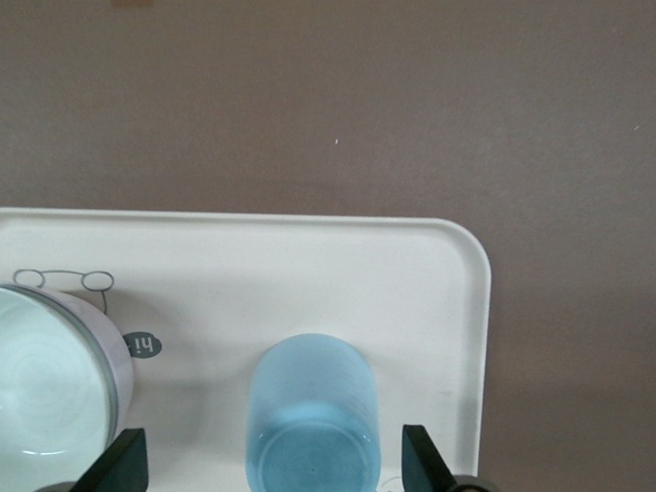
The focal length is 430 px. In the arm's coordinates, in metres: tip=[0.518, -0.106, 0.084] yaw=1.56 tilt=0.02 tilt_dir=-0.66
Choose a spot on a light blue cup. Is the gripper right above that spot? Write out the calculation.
Light blue cup: at (312, 429)
Where the gripper would land: (276, 435)
Error right in the image ≈ 0.014 m
Error up in the image ≈ 0.003 m
Image right, in the arm's axes = (cos(yaw), sin(yaw)) = (cos(1.56), sin(1.56)) = (0.011, 1.000)
Image up, in the arm's axes = (-sin(yaw), cos(yaw)) = (-1.000, 0.011)
Move = error right × image right + error up × image up = 0.014 × (0.011, 1.000) + 0.003 × (-1.000, 0.011) = (-0.003, 0.014) m
New position = tip + move = (0.518, -0.106) + (-0.003, 0.014) = (0.515, -0.092) m
Length of the move = √((-0.003)² + 0.014²) = 0.014 m
Lined up (within 0.02 m)? 0.014 < 0.02, so yes
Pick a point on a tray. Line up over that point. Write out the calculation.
Tray: at (277, 257)
Where the gripper would land: (276, 435)
Error right in the image ≈ -0.005 m
Error up in the image ≈ 0.061 m
Image right, in the arm's axes = (cos(yaw), sin(yaw)) = (cos(1.56), sin(1.56)) = (0.011, 1.000)
Image up, in the arm's axes = (-sin(yaw), cos(yaw)) = (-1.000, 0.011)
Move = error right × image right + error up × image up = -0.005 × (0.011, 1.000) + 0.061 × (-1.000, 0.011) = (-0.061, -0.004) m
New position = tip + move = (0.518, -0.106) + (-0.061, -0.004) = (0.457, -0.110) m
Length of the move = √((-0.061)² + (-0.004)²) = 0.061 m
Lined up to begin with (within 0.02 m)? 0.061 ≥ 0.02, so no
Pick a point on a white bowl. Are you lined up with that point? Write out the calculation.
White bowl: at (23, 383)
Where the gripper would land: (276, 435)
Error right in the image ≈ -0.149 m
Error up in the image ≈ -0.006 m, ignoring height (the point only appears above the landing spot because of the viewpoint)
Image right, in the arm's axes = (cos(yaw), sin(yaw)) = (cos(1.56), sin(1.56)) = (0.011, 1.000)
Image up, in the arm's axes = (-sin(yaw), cos(yaw)) = (-1.000, 0.011)
Move = error right × image right + error up × image up = -0.149 × (0.011, 1.000) + (-0.006) × (-1.000, 0.011) = (0.004, -0.149) m
New position = tip + move = (0.518, -0.106) + (0.004, -0.149) = (0.522, -0.255) m
Length of the move = √(0.004² + (-0.149)²) = 0.149 m
Lined up (within 0.02 m)? 0.149 ≥ 0.02, so no
